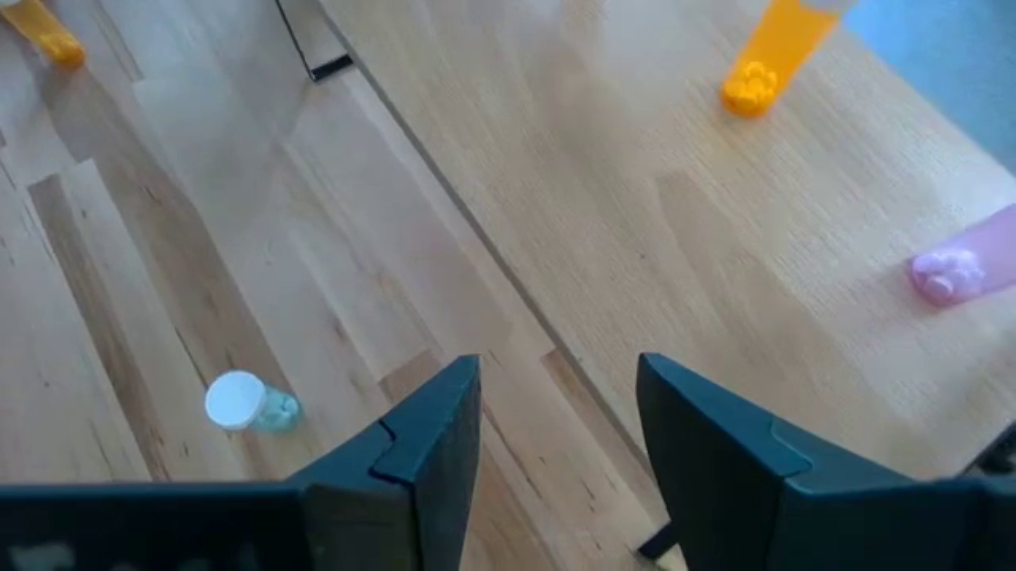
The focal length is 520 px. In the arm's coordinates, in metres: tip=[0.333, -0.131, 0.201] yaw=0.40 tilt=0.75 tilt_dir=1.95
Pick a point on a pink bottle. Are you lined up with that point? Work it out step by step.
Pink bottle: at (964, 268)
Where the gripper would land, going straight down: (527, 453)
Offset right in the image ≈ 0.148 m
Offset up in the image ≈ 0.050 m
Image right, in the arm's axes = (cos(yaw), sin(yaw)) = (cos(0.40), sin(0.40)) = (0.921, 0.389)
Image up, in the arm's axes = (-sin(yaw), cos(yaw)) = (-0.389, 0.921)
Move = offset right × image right + offset up × image up = 0.148 × (0.921, 0.389) + 0.050 × (-0.389, 0.921) = (0.117, 0.104) m
Target = tip + move = (0.333, -0.131) + (0.117, 0.104) = (0.450, -0.027) m
Length of the move = √(0.117² + 0.104²) = 0.157 m
Lined up (within 0.02 m)? 0.157 ≥ 0.02, so no
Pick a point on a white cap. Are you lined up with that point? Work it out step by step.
White cap: at (238, 394)
Where the gripper would land, going straight down: (527, 453)
Offset right in the image ≈ -0.144 m
Offset up in the image ≈ 0.022 m
Image right, in the arm's axes = (cos(yaw), sin(yaw)) = (cos(0.40), sin(0.40)) = (0.921, 0.389)
Image up, in the arm's axes = (-sin(yaw), cos(yaw)) = (-0.389, 0.921)
Move = offset right × image right + offset up × image up = -0.144 × (0.921, 0.389) + 0.022 × (-0.389, 0.921) = (-0.141, -0.036) m
Target = tip + move = (0.333, -0.131) + (-0.141, -0.036) = (0.192, -0.167) m
Length of the move = √((-0.141)² + (-0.036)²) = 0.146 m
Lined up (within 0.02 m)? 0.146 ≥ 0.02, so no
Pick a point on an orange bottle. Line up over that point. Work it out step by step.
Orange bottle: at (802, 26)
Where the gripper would land, going straight down: (527, 453)
Offset right in the image ≈ 0.085 m
Offset up in the image ≈ 0.121 m
Image right, in the arm's axes = (cos(yaw), sin(yaw)) = (cos(0.40), sin(0.40)) = (0.921, 0.389)
Image up, in the arm's axes = (-sin(yaw), cos(yaw)) = (-0.389, 0.921)
Move = offset right × image right + offset up × image up = 0.085 × (0.921, 0.389) + 0.121 × (-0.389, 0.921) = (0.031, 0.145) m
Target = tip + move = (0.333, -0.131) + (0.031, 0.145) = (0.364, 0.014) m
Length of the move = √(0.031² + 0.145²) = 0.148 m
Lined up before the move (within 0.02 m)? 0.148 ≥ 0.02, so no
